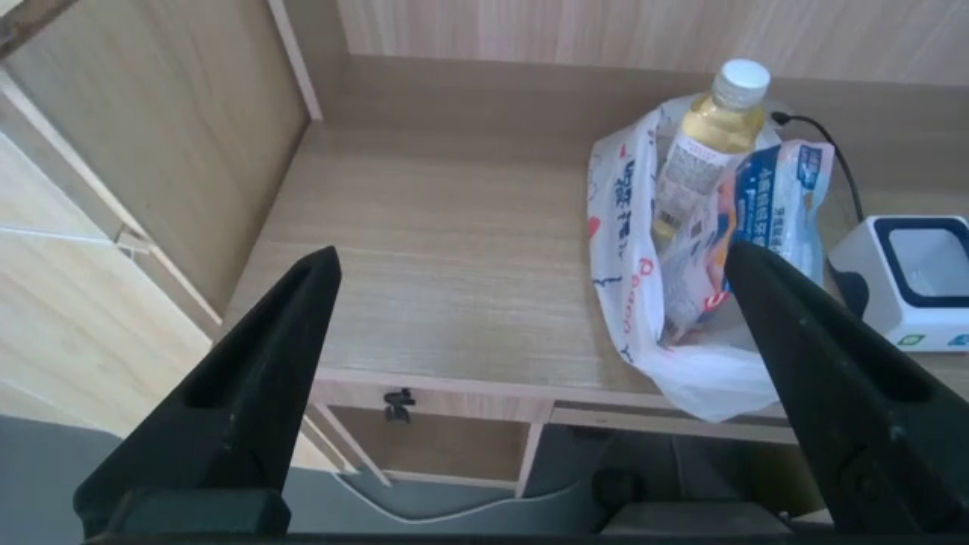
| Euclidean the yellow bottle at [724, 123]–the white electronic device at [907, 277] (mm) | 214 |
